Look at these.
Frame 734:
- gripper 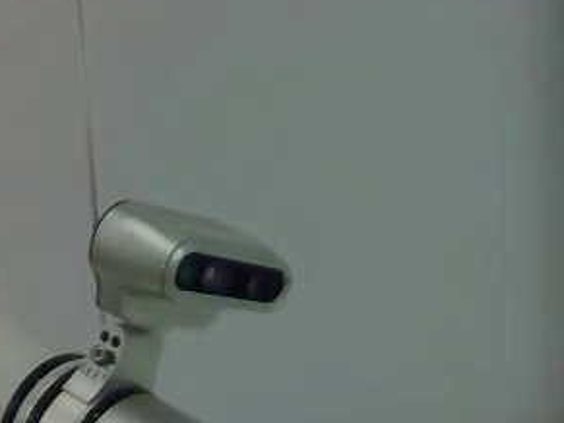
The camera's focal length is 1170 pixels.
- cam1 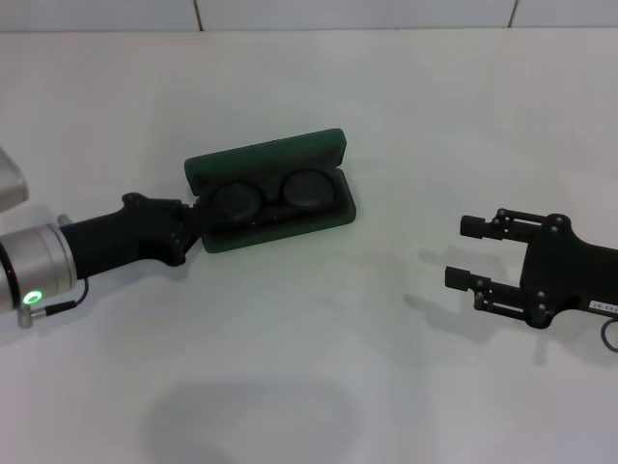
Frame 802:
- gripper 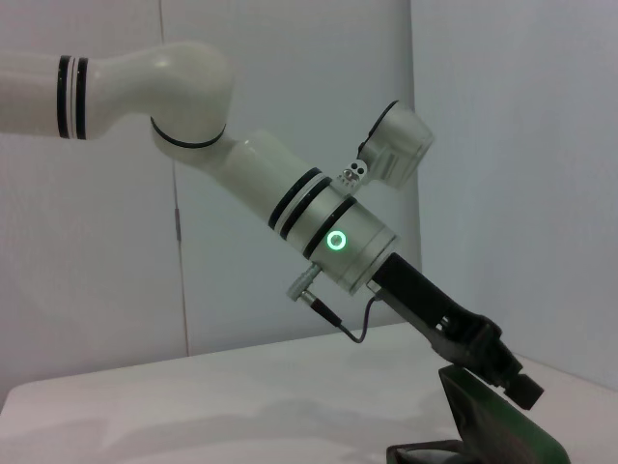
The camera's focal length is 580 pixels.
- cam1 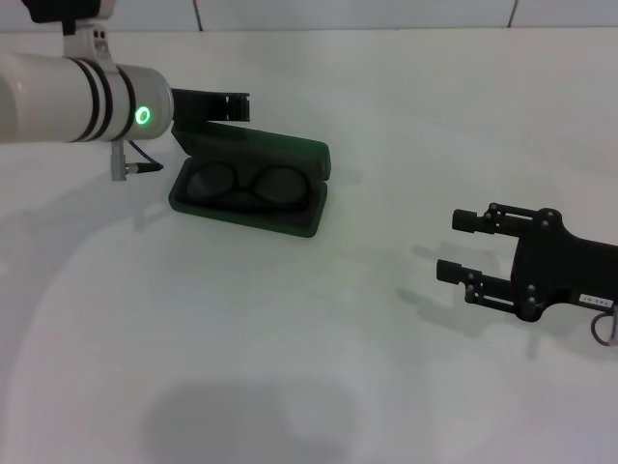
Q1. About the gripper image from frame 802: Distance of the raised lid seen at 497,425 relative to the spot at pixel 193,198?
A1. Approximately 21.5 in.

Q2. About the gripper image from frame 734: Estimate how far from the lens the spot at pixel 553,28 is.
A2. Approximately 35.1 in.

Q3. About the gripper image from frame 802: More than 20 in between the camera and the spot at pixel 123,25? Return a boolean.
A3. True

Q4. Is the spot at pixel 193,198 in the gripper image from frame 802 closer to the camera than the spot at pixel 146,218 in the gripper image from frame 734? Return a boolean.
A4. False

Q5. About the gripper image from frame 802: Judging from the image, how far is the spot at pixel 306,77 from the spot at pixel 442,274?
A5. Approximately 13.7 in.

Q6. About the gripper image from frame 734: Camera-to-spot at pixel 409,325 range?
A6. Approximately 34.8 in.

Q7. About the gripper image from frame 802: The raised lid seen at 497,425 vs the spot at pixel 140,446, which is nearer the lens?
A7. The raised lid seen at 497,425.

